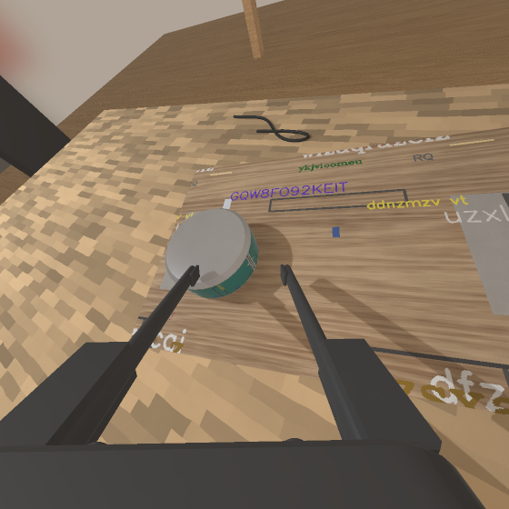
**Question:** gripper pushed 4 inches where it points... still short of the spot at (x=58, y=230)?
**Answer:** Yes.

**Question:** gripper pushed 3 inches where it points... still short of the spot at (x=297, y=132)?
**Answer:** Yes.

**Question:** gripper pushed 1 inch where it points... still short of the spot at (x=471, y=154)?
**Answer:** Yes.

**Question:** gripper pushed 1.3 inches where it points... still short of the can?
**Answer:** No.

